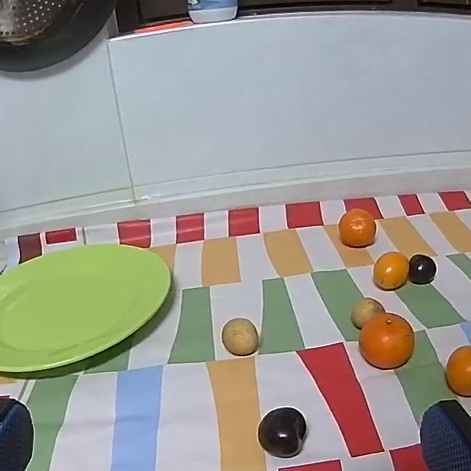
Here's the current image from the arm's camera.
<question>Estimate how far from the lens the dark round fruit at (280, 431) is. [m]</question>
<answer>Somewhere near 0.259 meters.</answer>
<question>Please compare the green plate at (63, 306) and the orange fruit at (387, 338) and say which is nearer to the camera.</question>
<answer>The orange fruit sits closer.</answer>
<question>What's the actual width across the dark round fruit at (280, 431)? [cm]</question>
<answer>Probably around 2.9 centimeters.</answer>
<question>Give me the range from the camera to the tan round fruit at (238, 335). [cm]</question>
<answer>Maybe 35.1 centimeters.</answer>
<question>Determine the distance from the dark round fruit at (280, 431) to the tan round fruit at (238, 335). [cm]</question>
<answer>Approximately 10.5 centimeters.</answer>
